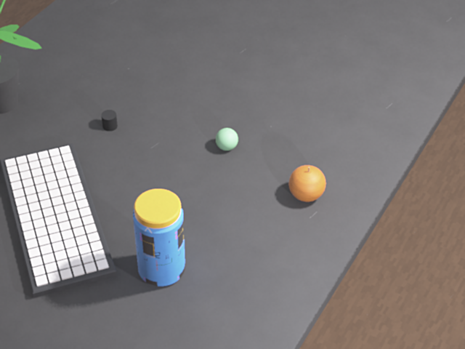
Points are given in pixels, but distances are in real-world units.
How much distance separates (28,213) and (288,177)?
0.44 metres

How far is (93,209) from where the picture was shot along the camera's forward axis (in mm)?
1451

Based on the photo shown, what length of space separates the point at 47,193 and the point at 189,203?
0.24m

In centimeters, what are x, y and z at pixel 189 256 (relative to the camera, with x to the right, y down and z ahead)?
(-6.8, 13.0, 140.4)

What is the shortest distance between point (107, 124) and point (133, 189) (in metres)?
0.15

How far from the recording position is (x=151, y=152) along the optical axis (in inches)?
61.57

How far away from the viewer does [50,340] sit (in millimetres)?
1291

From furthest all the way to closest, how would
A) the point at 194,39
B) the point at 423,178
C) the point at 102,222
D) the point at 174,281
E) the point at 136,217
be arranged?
the point at 423,178
the point at 194,39
the point at 102,222
the point at 174,281
the point at 136,217

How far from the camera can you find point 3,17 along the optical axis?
3.25 metres

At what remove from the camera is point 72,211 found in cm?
144.3

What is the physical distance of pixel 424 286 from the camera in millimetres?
2436

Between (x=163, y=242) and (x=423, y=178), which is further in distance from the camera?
(x=423, y=178)

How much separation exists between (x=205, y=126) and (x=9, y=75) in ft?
1.19

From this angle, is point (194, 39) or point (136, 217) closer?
point (136, 217)

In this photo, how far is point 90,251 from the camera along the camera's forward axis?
1.39m

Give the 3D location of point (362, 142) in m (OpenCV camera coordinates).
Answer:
(0.235, -0.057, 1.589)

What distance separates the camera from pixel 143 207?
1.27m

